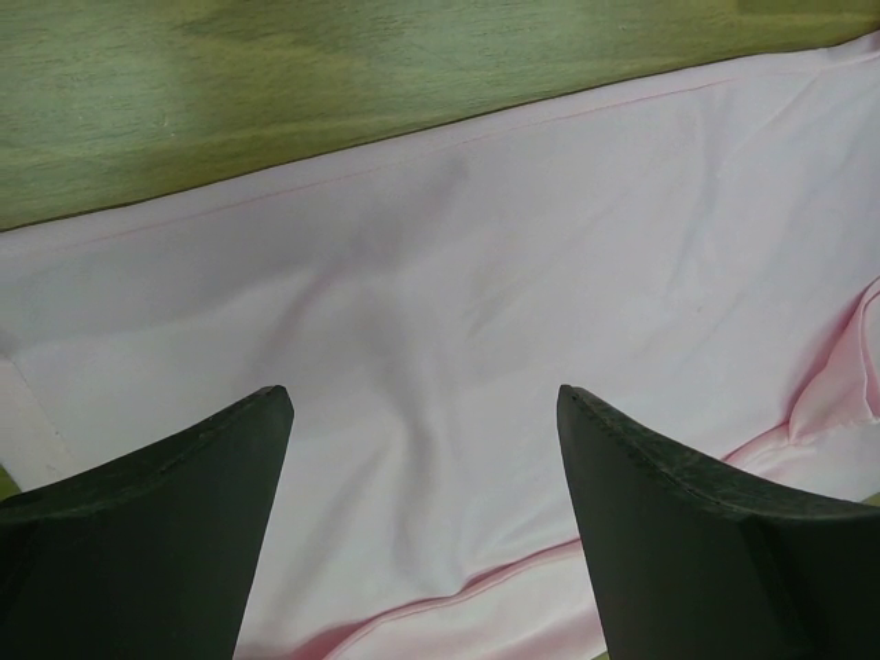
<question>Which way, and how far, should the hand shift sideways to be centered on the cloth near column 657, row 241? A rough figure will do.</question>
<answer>About 0.10 m right, I think.</answer>
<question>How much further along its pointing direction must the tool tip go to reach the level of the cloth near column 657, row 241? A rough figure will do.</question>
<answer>0.10 m along the approach axis.</answer>
